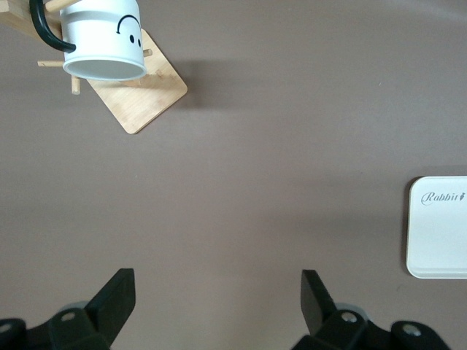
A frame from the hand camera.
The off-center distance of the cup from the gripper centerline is 138 mm to the left.
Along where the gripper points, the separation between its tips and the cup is 161 mm.
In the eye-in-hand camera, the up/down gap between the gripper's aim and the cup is 196 mm up.
